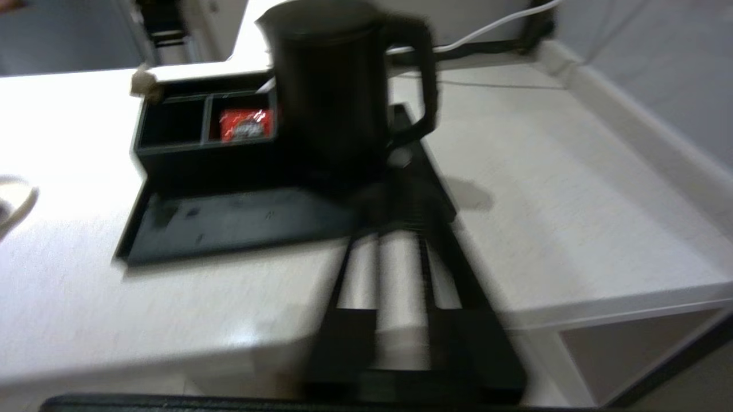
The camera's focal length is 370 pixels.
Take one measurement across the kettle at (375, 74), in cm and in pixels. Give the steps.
Real size ≈ 16.0 cm
Endpoints: (276, 95), (435, 62)
Size in the image = √((435 − 276)² + (95 − 62)²) = 162 px
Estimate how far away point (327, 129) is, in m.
0.375
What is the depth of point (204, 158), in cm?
41.1
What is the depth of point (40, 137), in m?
0.506
